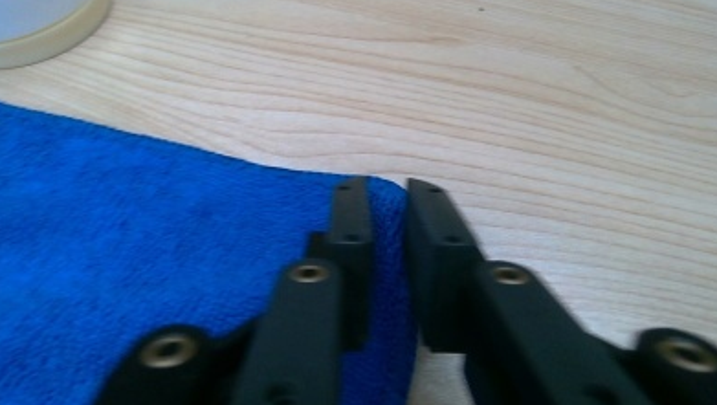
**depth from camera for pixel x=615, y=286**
Roughly 10.8 centimeters.

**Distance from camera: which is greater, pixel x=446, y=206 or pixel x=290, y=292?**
Pixel x=446, y=206.

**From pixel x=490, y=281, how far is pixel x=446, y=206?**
Roughly 2.3 centimeters.

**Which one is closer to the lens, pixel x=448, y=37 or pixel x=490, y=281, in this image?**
Pixel x=490, y=281.

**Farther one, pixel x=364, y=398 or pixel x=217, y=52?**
Pixel x=217, y=52.

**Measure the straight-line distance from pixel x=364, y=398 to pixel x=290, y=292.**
Roughly 2.9 centimeters.

